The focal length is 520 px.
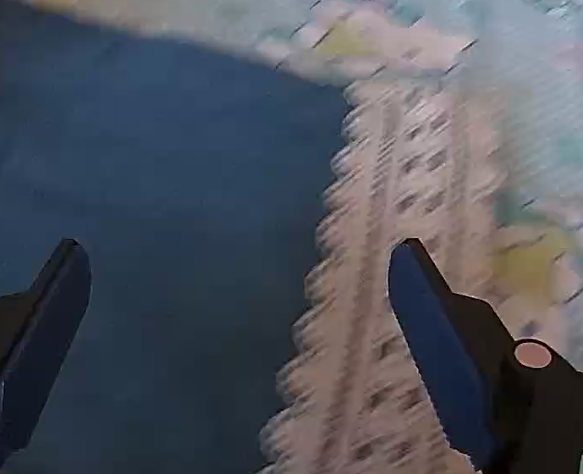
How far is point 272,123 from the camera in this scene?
0.706ft

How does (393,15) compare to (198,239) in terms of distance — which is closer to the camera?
(198,239)

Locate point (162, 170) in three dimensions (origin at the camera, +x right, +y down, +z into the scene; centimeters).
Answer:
(-5.0, -2.5, 19.8)

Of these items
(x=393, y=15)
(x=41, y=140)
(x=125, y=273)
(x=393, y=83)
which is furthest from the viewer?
(x=393, y=15)

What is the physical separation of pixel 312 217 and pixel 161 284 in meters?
0.061

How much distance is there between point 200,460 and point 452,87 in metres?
0.214

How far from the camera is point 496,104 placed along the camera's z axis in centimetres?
25.6

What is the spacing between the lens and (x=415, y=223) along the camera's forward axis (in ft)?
0.633

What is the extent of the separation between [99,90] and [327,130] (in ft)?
0.336

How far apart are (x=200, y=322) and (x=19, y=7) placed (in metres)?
0.199

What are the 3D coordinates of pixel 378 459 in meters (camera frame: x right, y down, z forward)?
(0.028, 0.070, 0.150)

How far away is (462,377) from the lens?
0.270 ft

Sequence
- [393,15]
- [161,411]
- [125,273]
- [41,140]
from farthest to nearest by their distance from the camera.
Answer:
[393,15] > [41,140] > [125,273] > [161,411]

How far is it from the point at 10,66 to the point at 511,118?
0.255 metres

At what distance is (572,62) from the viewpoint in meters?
0.284

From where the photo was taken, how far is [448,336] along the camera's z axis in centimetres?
8.9

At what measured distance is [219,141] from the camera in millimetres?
208

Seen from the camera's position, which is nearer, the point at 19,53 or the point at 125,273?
the point at 125,273

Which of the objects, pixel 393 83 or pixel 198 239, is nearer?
pixel 198 239

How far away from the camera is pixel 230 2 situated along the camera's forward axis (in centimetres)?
28.1

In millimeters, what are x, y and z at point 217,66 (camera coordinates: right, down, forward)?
(-34, -78, 229)

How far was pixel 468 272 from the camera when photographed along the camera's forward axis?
18.6 centimetres

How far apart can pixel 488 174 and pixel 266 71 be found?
0.361 feet
